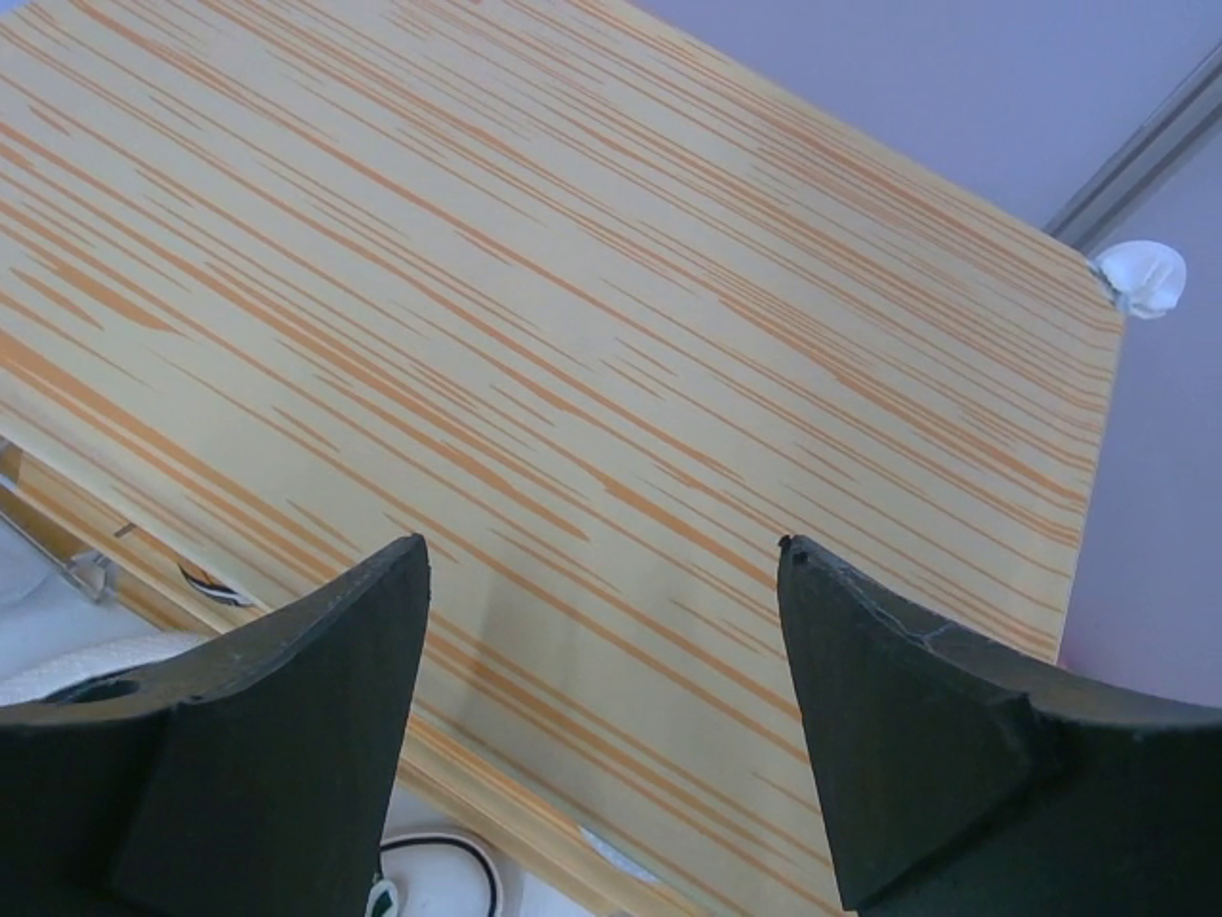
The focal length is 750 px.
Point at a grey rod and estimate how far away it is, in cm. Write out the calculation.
Position in the image: (1173, 132)
Opposite edges: (1132, 137), (1170, 172)
Apparent size = √((1170 - 1132)² + (172 - 137)²) = 52 px
True size ≈ 3.8 cm
Distance from the camera = focal length × true size / apparent size = 750 × 3.8 / 52 = 54.8 cm
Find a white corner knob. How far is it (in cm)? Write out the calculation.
Position in the image: (1142, 272)
Opposite edges: (1127, 243), (1167, 313)
Apparent size = √((1167 - 1127)² + (313 - 243)²) = 81 px
True size ≈ 3.2 cm
Distance from the camera = focal length × true size / apparent size = 750 × 3.2 / 81 = 29.6 cm
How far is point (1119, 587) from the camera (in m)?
0.523
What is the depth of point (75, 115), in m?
0.244
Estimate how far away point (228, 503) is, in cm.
19.2
